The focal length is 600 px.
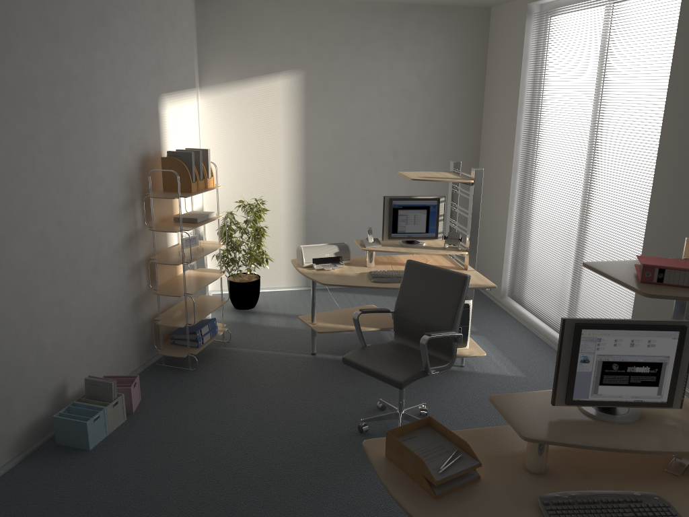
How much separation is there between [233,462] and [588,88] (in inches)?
150

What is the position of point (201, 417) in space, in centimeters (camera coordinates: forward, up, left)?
(404, -107, 97)

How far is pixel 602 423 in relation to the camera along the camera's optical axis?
2368 mm

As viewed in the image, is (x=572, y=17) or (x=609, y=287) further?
(x=572, y=17)

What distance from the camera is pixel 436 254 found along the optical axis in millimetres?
5359

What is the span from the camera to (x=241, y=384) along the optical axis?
4.50m

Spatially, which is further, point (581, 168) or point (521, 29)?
point (521, 29)

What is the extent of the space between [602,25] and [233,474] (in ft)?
13.5

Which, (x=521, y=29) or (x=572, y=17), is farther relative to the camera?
(x=521, y=29)

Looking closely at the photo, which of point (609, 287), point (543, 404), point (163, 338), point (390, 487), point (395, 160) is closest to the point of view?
point (390, 487)

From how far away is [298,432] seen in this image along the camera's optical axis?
388 cm

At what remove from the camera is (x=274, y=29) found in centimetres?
587

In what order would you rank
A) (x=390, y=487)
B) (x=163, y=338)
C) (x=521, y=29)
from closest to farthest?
1. (x=390, y=487)
2. (x=163, y=338)
3. (x=521, y=29)

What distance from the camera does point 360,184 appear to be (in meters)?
6.46

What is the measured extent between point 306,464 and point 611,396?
187 cm

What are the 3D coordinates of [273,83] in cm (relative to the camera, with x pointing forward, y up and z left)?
(600, 176, 71)

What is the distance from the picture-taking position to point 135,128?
14.3 feet

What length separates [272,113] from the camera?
19.9 feet

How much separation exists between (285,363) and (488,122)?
11.2 feet

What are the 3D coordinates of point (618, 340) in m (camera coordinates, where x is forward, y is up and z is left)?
(2.31, -0.32, -1.06)

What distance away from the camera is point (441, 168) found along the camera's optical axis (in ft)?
21.6

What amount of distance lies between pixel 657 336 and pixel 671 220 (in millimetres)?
1811

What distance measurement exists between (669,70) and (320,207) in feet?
11.6
